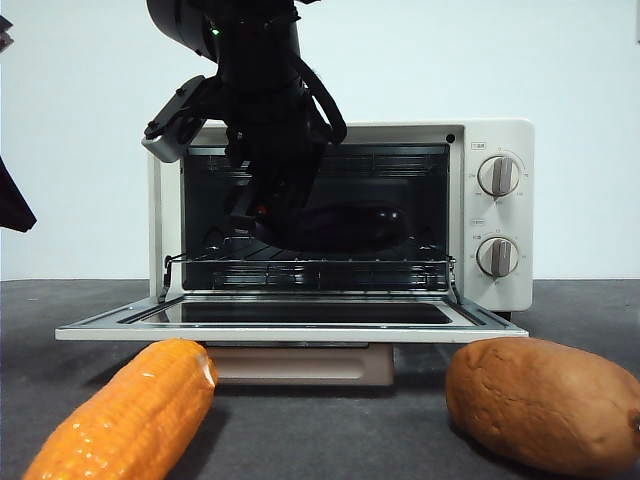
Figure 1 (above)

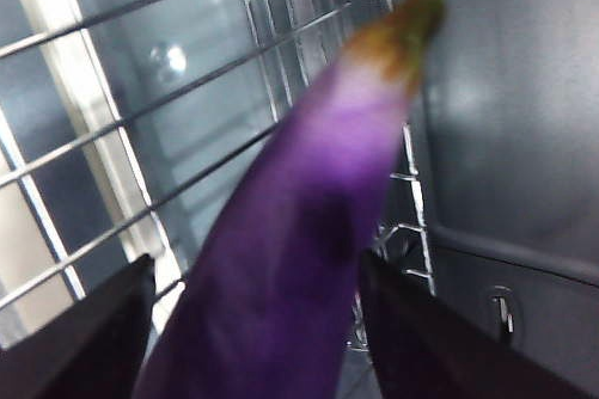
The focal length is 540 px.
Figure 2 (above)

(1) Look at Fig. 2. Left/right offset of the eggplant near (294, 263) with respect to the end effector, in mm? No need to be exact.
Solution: 7 right
